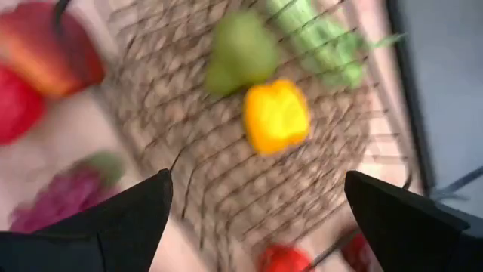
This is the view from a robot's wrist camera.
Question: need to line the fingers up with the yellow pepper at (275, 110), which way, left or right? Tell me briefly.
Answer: Pretty sure it's right.

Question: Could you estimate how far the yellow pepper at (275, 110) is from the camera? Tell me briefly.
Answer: About 25.7 cm.

